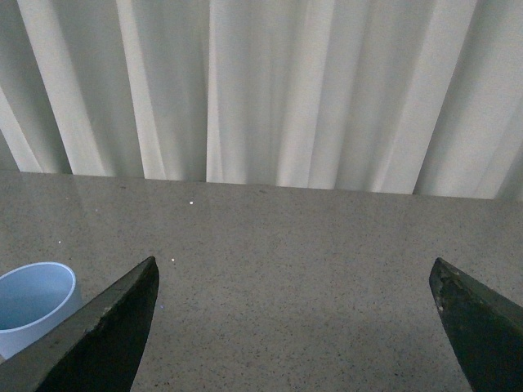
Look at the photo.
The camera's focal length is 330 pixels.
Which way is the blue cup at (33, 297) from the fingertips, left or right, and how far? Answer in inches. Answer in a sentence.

The off-center distance of the blue cup at (33, 297) from the gripper centerline is 9.7 in to the left.

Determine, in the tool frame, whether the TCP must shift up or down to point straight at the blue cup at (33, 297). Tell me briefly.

It's down.

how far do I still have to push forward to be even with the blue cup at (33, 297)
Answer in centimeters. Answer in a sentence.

Along the tool axis, the blue cup at (33, 297) sits beyond the tool tip by 16.3 cm.

